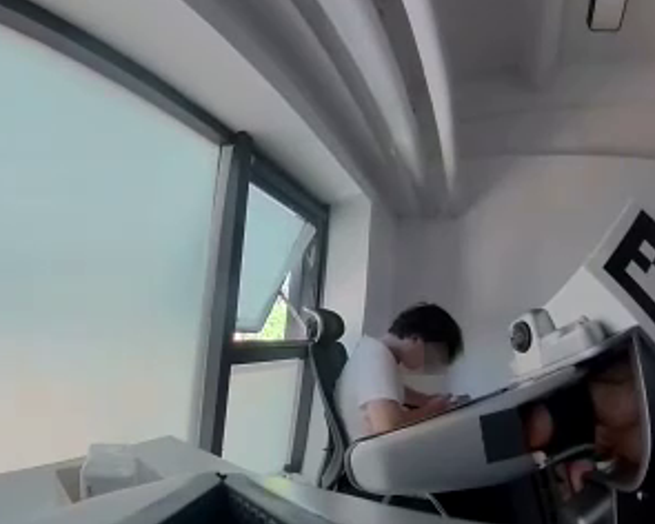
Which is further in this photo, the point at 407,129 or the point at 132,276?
the point at 407,129

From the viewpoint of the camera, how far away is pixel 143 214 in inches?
36.79

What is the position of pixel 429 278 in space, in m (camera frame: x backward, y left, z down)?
(-2.651, -0.784, 0.118)

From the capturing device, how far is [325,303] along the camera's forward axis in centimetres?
197.7

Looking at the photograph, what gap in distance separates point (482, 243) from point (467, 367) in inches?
35.48

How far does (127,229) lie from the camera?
878mm

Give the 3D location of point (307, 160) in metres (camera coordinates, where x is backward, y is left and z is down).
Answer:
(-1.535, 0.078, -0.460)

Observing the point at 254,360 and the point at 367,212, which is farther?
the point at 367,212

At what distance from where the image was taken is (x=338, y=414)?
122.3 centimetres

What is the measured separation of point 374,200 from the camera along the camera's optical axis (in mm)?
2072

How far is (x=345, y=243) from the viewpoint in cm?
199.9

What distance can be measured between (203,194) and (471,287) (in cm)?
206.3

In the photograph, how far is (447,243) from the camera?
8.699ft

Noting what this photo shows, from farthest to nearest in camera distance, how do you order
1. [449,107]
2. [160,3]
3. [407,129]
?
[407,129] > [449,107] > [160,3]

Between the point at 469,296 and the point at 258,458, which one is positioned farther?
the point at 469,296

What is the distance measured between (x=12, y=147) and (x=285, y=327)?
1.679 m

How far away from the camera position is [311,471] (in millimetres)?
1743

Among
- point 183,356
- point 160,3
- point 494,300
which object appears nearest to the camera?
point 160,3

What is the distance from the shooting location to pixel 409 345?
1315 mm

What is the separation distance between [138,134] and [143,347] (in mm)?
692

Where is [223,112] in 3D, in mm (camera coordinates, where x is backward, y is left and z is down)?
(-1153, 352, -560)

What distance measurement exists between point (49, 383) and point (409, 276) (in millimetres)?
2491

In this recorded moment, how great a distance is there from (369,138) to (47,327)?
64.06 inches
